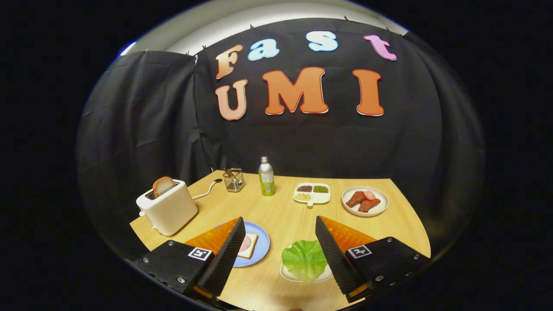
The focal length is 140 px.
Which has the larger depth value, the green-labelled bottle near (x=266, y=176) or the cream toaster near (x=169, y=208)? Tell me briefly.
The green-labelled bottle, by depth.

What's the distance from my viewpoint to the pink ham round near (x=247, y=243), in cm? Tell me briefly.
Somewhere near 32.4 centimetres.

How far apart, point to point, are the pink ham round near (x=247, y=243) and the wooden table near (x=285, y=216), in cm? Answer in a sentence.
It comes to 19.6 centimetres.

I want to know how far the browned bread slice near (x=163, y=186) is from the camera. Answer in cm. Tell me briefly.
33.9 centimetres from the camera.

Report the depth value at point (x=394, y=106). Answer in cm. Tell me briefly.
About 53.0 centimetres from the camera.

